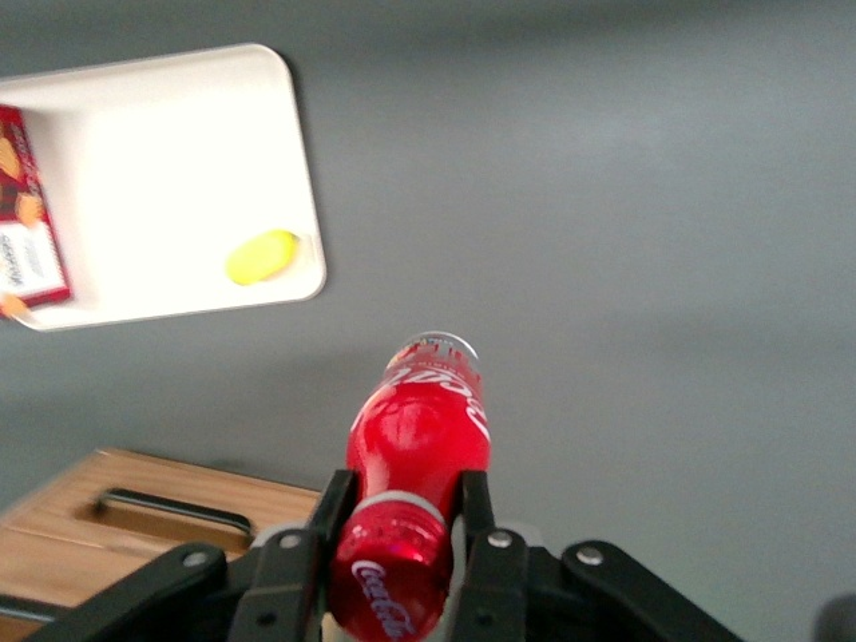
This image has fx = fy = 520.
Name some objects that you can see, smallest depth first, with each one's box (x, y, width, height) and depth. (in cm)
- yellow lemon: [226, 230, 74, 55], 54.1 cm
- red snack box: [0, 104, 72, 213], 54.7 cm
- white tray: [0, 44, 326, 286], 55.5 cm

